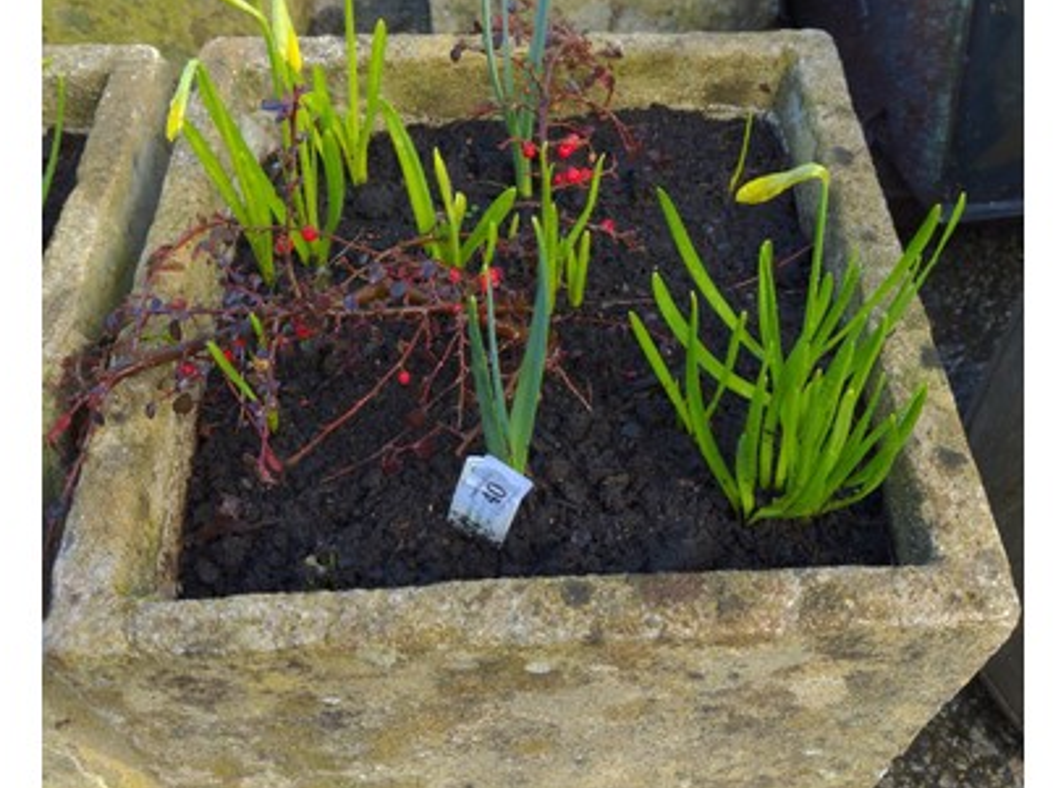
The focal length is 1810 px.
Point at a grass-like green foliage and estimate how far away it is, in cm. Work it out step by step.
Pixel: (800, 380)
Opposite edges: (776, 517), (815, 163)
Span in pixels = √((815 - 776)² + (517 - 163)²) = 356 px
True span ≈ 16.4 cm
Depth = focal length × true span / span in pixels = 1810 × 16.4 / 356 = 83.4 cm
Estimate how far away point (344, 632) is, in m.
0.78
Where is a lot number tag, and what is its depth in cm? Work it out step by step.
Pixel: (488, 498)
Opposite edges: (472, 532), (501, 462)
Span in pixels = √((501 - 472)² + (532 - 462)²) = 76 px
True span ≈ 3.5 cm
Depth = focal length × true span / span in pixels = 1810 × 3.5 / 76 = 83.4 cm
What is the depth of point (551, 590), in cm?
79.0
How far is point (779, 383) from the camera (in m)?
0.81
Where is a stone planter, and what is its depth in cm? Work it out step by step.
Pixel: (535, 653)
Opposite edges: (103, 716), (983, 496)
Span in pixels = √((983 - 103)² + (716 - 496)²) = 907 px
True span ≈ 42.0 cm
Depth = focal length × true span / span in pixels = 1810 × 42.0 / 907 = 83.8 cm
